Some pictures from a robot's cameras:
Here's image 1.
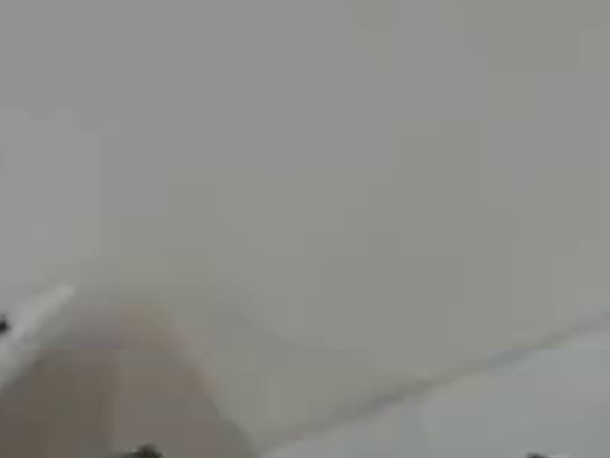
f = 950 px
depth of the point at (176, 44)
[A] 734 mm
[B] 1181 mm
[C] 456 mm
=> A
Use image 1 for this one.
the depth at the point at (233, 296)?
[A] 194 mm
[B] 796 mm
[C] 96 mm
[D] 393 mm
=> B
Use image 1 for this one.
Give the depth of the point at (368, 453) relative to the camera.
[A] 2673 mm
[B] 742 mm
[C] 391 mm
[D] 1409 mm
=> B
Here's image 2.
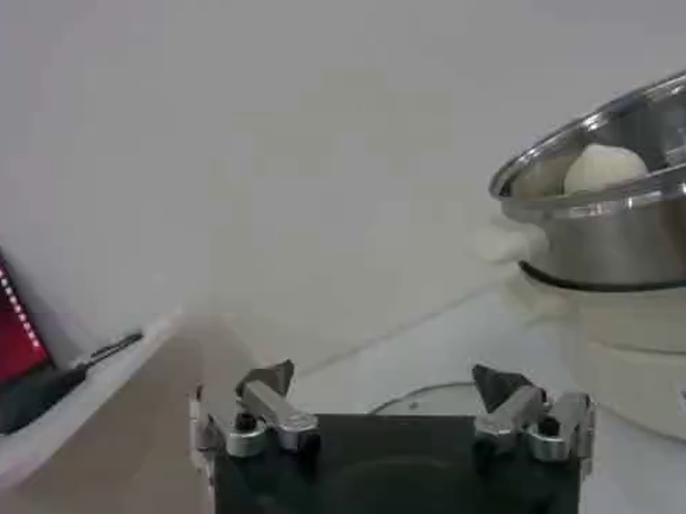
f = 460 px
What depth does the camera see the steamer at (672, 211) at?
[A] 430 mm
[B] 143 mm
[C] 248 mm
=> C
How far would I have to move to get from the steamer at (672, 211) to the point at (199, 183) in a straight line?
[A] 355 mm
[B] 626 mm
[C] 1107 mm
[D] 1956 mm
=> B
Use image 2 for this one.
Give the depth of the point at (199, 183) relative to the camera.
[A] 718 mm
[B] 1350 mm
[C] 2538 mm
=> A
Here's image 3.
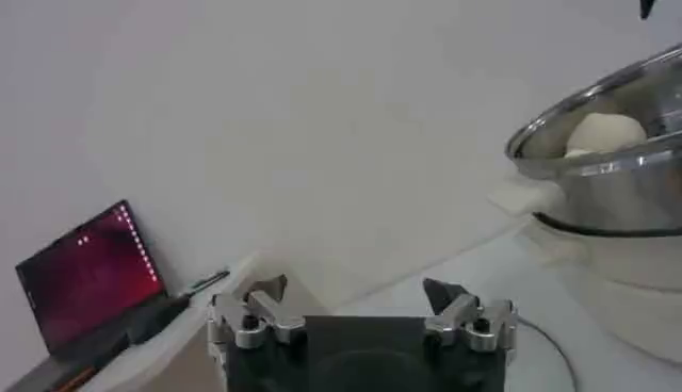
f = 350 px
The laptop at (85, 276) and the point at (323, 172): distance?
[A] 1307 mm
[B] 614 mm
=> B
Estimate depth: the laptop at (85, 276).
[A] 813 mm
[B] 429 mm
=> A
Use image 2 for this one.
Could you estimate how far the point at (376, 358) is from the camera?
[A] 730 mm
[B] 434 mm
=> A
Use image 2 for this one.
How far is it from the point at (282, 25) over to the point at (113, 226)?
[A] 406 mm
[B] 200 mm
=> A
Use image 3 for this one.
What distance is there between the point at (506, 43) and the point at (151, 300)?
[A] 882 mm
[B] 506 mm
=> A
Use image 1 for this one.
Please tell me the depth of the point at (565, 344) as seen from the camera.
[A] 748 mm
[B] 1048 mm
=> A
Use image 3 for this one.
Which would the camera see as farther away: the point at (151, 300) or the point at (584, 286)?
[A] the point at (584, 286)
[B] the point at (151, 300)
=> B
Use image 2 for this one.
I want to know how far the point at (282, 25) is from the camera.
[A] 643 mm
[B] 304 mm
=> A
